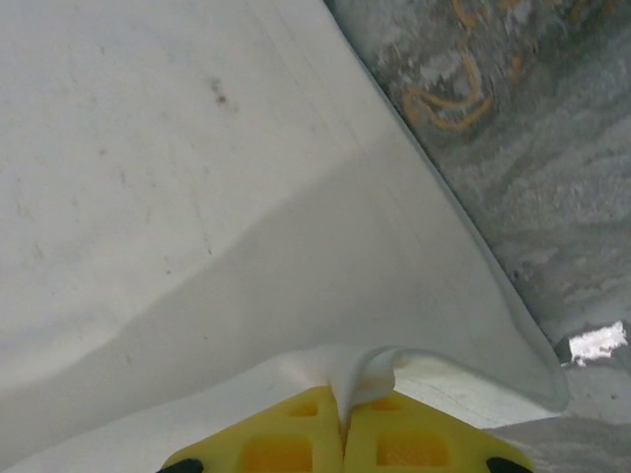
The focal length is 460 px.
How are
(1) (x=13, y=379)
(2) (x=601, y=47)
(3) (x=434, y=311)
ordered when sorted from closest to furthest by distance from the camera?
1. (2) (x=601, y=47)
2. (3) (x=434, y=311)
3. (1) (x=13, y=379)

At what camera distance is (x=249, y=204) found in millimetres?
169

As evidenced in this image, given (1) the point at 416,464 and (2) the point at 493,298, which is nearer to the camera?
(1) the point at 416,464

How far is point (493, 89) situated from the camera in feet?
0.382

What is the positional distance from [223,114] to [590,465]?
6.61 inches

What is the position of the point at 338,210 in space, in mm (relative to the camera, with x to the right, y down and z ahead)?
(8, -9, 152)

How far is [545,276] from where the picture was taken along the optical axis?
0.126m

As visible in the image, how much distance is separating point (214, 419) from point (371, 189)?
0.459ft

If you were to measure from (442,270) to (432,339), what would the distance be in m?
0.025

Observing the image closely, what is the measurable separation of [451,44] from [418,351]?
9.3cm

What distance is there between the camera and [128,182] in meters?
0.197

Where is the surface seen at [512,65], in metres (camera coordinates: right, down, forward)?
(0.050, -0.043, 0.113)

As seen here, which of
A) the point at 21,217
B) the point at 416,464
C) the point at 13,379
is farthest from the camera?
the point at 13,379

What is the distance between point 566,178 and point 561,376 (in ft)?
0.201

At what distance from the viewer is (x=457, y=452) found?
6.4cm

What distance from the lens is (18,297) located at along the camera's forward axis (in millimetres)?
279

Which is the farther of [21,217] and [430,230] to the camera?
[21,217]

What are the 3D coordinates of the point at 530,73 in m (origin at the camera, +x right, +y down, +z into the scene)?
(0.054, -0.041, 0.111)

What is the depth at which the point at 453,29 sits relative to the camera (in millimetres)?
116

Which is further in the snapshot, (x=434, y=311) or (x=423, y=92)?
(x=434, y=311)

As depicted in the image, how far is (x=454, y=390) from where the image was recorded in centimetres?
14.3

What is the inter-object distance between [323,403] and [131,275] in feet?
0.533

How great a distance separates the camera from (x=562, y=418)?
0.453 feet
